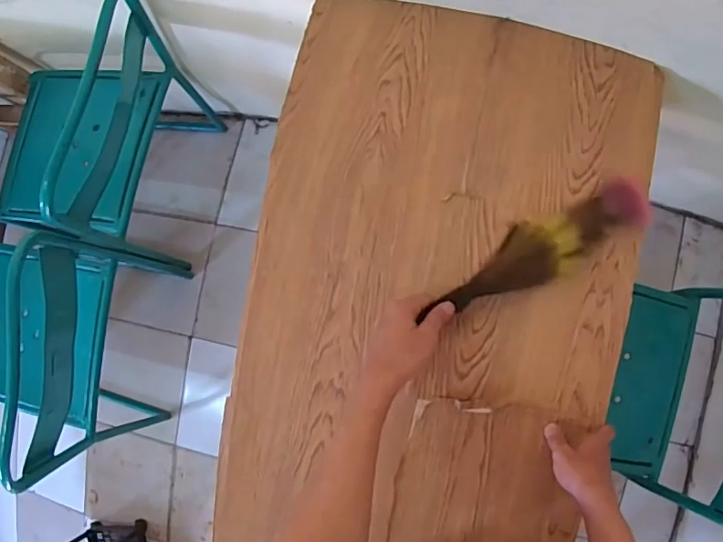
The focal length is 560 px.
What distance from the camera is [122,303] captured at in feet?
4.829

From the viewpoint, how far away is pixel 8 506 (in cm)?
147.6

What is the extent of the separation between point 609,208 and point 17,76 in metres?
1.291

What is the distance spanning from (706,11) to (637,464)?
75.8cm

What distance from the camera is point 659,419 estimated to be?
2.818 feet

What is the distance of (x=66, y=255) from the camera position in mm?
825

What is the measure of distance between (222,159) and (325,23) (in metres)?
0.789

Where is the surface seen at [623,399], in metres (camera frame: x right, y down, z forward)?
(0.454, 0.217, 0.882)

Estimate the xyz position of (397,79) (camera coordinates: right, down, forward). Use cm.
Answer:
(4.0, -25.1, 70.4)

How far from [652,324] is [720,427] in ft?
1.646

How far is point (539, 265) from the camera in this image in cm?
63.5

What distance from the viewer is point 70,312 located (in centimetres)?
85.0

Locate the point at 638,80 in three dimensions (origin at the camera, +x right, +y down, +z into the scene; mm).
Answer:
(359, -275, 666)

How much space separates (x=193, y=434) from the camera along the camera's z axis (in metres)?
1.392

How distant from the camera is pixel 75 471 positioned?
56.37 inches

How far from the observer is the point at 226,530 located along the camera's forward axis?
675 mm

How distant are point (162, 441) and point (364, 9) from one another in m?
1.181
